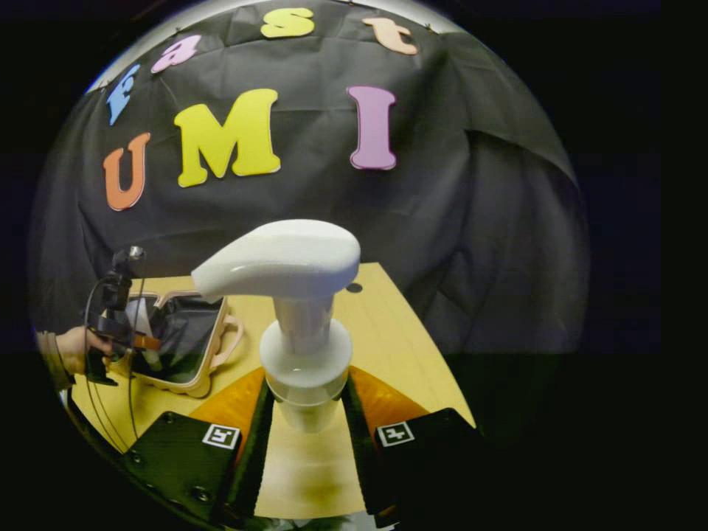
Input: Please determine how far apart the surface at (235, 422) and the surface at (316, 330) are. (in cm) Return JSON.
Output: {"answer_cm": 5.6}
Input: Checking: how far is the surface at (304, 145) from my camera right now? (in cm) Return JSON.
Output: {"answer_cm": 64.0}
Input: Are the camera and the surface at (242, 164) separated by more than 100 centimetres? Return JSON.
Output: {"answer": false}
Input: How far away from the viewer does the surface at (316, 330) sit? (in cm) Return JSON.
Output: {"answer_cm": 8.5}
Input: At what distance from the camera does the white pump bottle at (296, 295) appear? (in cm) Return JSON.
Output: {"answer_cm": 6.7}
